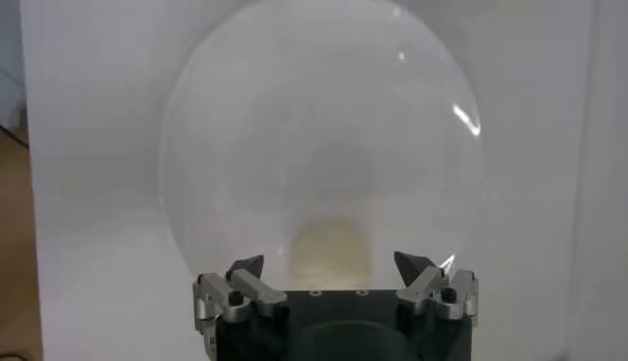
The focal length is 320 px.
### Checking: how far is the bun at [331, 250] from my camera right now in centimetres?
31.9

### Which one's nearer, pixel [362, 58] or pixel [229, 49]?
pixel [229, 49]

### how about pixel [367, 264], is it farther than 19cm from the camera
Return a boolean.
true

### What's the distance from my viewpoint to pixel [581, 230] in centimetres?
42.6

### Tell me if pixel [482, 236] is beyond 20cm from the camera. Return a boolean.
true

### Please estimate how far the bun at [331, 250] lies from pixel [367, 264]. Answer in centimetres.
4.4

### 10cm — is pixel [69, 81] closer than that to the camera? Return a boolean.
false

